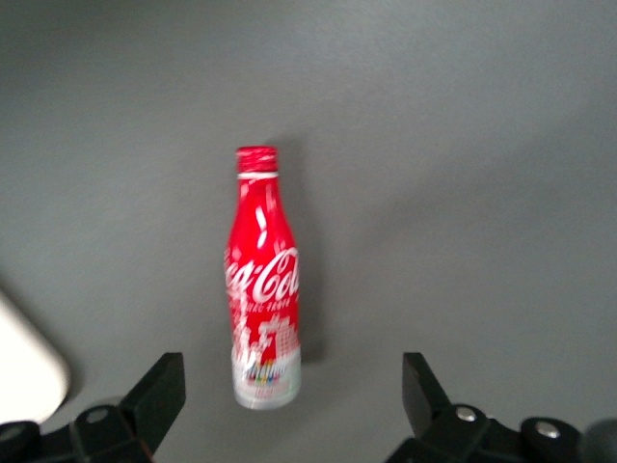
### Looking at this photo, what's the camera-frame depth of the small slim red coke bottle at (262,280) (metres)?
I'd estimate 0.231 m.

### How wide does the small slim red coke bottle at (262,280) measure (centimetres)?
Around 4.7 cm across.

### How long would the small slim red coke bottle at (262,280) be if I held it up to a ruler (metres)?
I'd put the small slim red coke bottle at (262,280) at 0.175 m.

